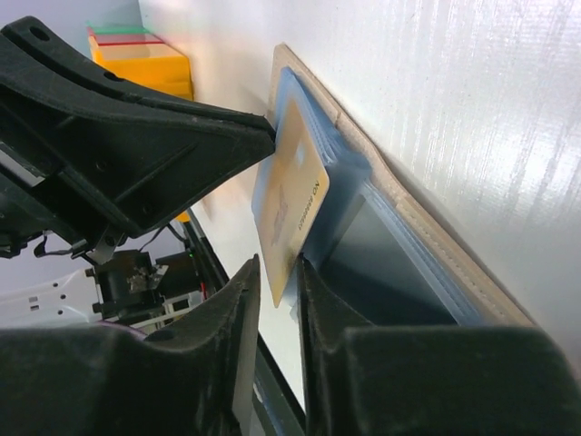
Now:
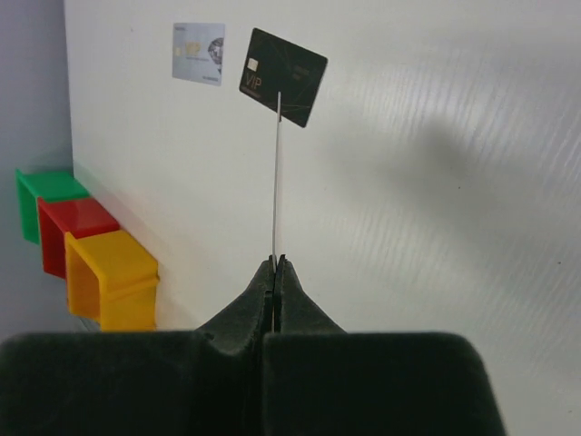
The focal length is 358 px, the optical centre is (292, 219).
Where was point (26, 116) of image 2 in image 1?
out of view
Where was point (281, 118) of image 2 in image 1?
out of view
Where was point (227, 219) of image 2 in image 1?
out of view
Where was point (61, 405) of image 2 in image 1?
on the gripper
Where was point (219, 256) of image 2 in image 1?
out of view
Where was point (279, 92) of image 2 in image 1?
out of view
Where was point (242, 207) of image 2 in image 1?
out of view
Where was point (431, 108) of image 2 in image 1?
out of view
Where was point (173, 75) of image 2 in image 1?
out of view
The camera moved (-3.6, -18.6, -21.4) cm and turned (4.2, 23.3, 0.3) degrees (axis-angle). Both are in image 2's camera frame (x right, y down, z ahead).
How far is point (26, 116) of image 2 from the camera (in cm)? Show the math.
In image 1: out of view, so can't triangulate
Estimated depth: about 61.3 cm
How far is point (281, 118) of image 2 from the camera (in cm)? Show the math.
In image 1: out of view, so can't triangulate
Estimated depth: about 29.3 cm
